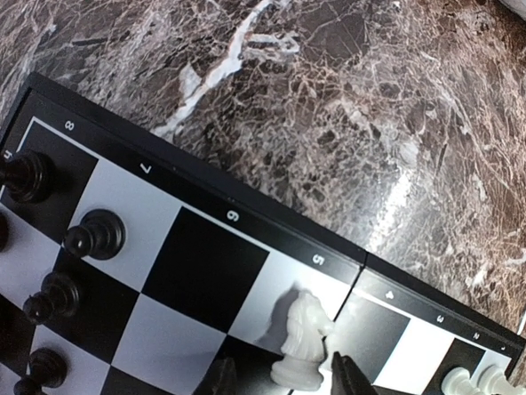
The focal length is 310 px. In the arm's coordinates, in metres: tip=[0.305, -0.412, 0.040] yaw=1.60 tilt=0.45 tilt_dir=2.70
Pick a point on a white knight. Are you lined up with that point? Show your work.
White knight: at (302, 336)
Where the gripper would land: (283, 371)
Error right in the image ~ 0.005 m
Error up in the image ~ 0.013 m
Image right, in the arm's axes = (cos(yaw), sin(yaw)) = (cos(1.60), sin(1.60)) = (-0.029, 1.000)
Image up, in the arm's axes = (-sin(yaw), cos(yaw)) = (-1.000, -0.029)
Move = error right * image right + error up * image up = 0.005 * (-0.029, 1.000) + 0.013 * (-1.000, -0.029) = (-0.013, 0.005) m
Goal = tip + move = (0.305, -0.412) + (-0.013, 0.005) = (0.292, -0.407) m
Length of the move = sqrt((-0.013)**2 + 0.005**2) = 0.014 m
Lined up (within 0.02 m)? 0.014 < 0.02, so yes
